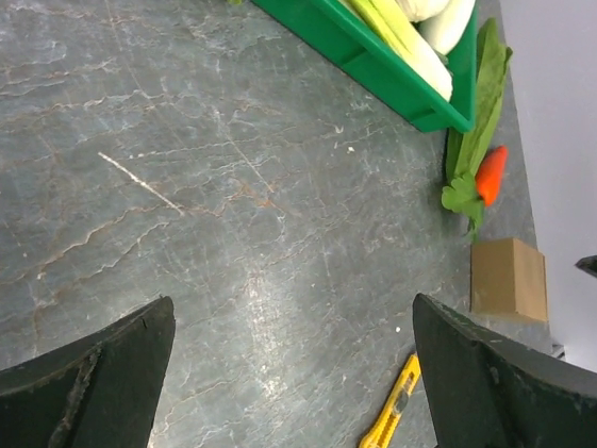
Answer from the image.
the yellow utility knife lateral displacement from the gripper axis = Right by 7.5 centimeters
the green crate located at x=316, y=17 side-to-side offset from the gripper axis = Right by 2.1 centimeters
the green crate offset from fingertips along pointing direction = 31.9 centimeters
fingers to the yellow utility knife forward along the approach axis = 3.3 centimeters
